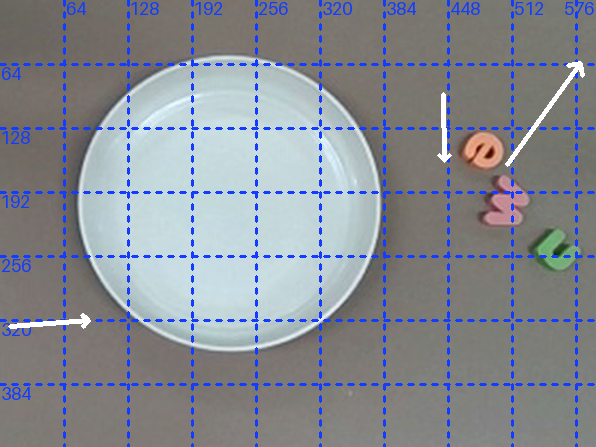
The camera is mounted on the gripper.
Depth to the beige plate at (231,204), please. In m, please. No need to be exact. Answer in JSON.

{"result_m": 0.56}

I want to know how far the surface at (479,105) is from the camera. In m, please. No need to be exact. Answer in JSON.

{"result_m": 0.61}

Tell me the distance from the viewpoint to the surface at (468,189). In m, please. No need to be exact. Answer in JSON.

{"result_m": 0.60}

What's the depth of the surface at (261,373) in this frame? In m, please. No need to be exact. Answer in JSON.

{"result_m": 0.55}

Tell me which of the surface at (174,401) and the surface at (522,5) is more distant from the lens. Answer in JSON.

{"result": "surface at (522,5)"}

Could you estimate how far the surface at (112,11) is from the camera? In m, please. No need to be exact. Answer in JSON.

{"result_m": 0.58}

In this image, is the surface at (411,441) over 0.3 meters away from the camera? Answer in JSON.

{"result": true}

